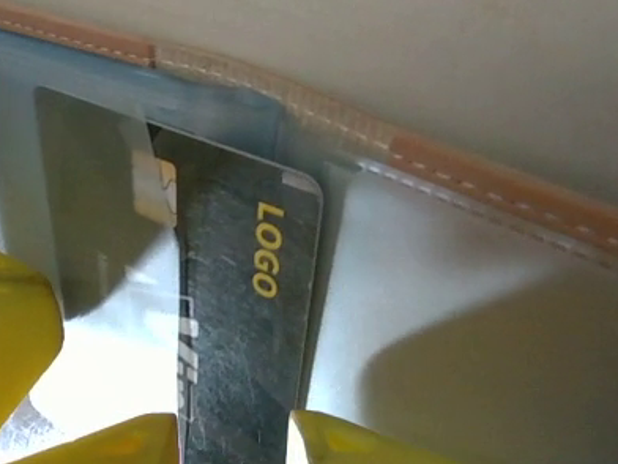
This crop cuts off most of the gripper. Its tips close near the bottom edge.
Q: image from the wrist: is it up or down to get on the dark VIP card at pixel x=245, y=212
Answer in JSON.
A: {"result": "up"}
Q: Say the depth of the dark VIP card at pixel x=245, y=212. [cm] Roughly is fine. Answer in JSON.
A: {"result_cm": 9}
